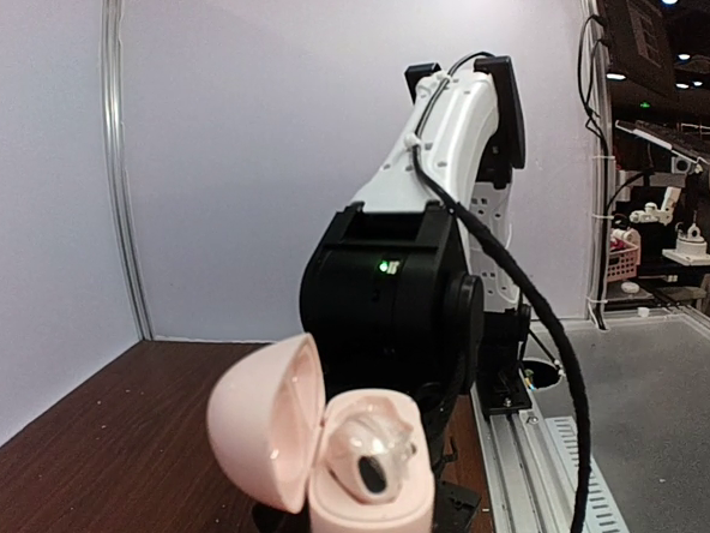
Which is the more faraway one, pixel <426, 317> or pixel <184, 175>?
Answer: pixel <184, 175>
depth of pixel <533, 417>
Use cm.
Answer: roughly 46.6 centimetres
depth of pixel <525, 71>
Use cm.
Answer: roughly 65.5 centimetres
